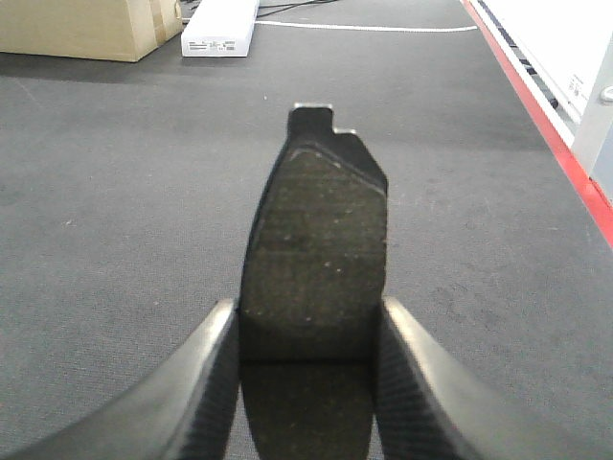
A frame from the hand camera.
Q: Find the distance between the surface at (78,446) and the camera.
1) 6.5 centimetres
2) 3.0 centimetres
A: 1) 6.5 centimetres
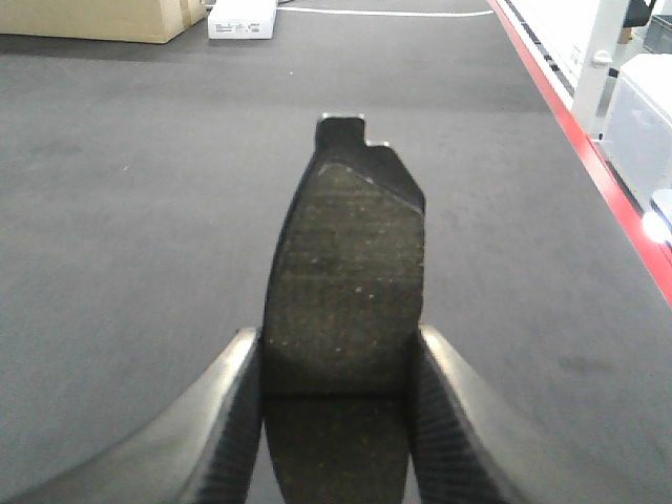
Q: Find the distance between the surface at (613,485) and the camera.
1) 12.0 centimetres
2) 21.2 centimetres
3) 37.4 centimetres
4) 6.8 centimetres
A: 4) 6.8 centimetres
